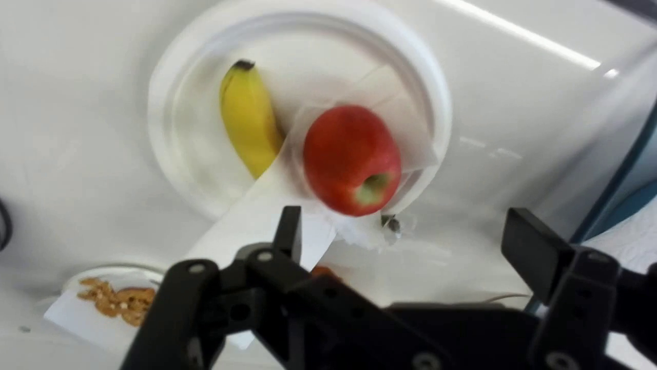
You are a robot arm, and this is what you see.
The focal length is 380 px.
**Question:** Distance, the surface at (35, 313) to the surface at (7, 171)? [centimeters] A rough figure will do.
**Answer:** My estimate is 24 cm.

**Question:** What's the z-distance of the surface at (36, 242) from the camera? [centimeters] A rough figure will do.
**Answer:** Its depth is about 37 cm.

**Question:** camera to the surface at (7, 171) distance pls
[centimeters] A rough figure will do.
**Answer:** I'd estimate 31 cm.

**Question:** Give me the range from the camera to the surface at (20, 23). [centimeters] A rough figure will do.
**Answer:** Maybe 24 cm.

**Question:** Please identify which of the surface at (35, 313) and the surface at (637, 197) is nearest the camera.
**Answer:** The nearer one is the surface at (637, 197).

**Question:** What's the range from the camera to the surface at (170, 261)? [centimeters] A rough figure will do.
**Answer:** 40 cm from the camera.

